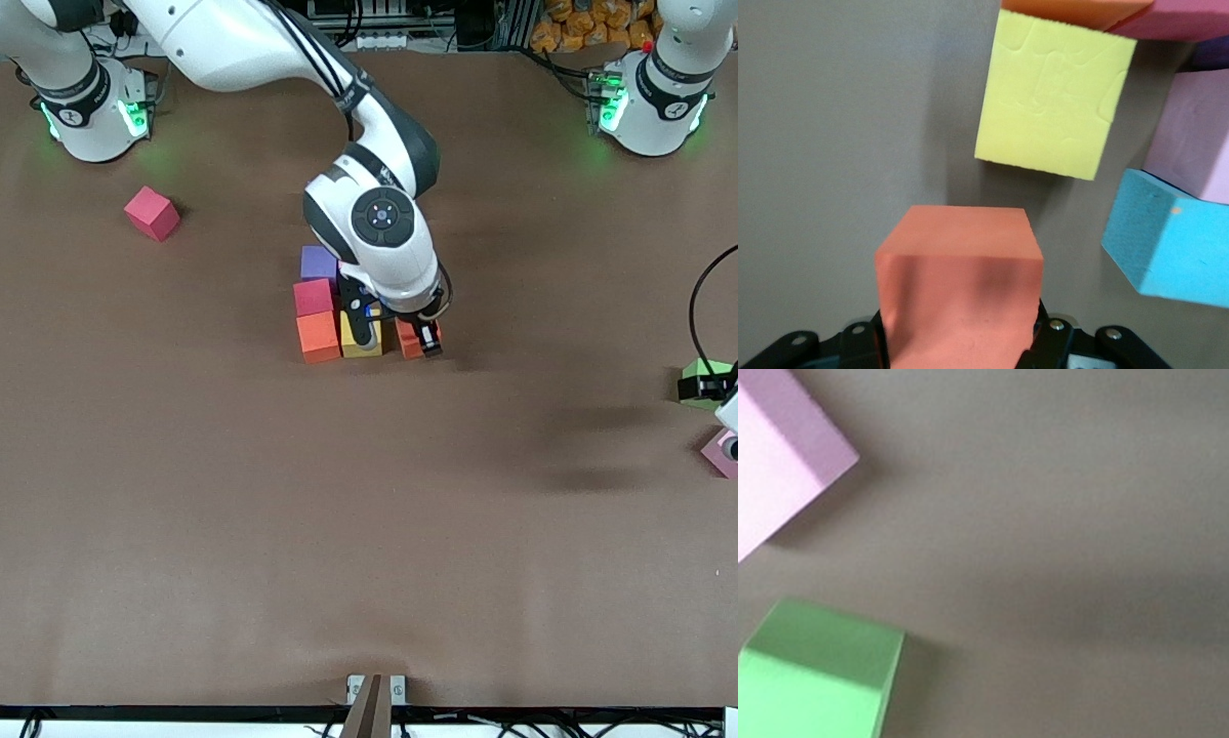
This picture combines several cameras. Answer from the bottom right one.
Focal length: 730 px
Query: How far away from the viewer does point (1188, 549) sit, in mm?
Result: Around 314 mm.
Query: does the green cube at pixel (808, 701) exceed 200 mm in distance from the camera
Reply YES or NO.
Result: YES
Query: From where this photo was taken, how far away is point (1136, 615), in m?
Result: It's roughly 0.324 m from the lens.
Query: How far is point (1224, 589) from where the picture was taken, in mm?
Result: The depth is 318 mm.
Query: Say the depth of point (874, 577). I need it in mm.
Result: 326 mm from the camera.
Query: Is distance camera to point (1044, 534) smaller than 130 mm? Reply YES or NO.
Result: NO
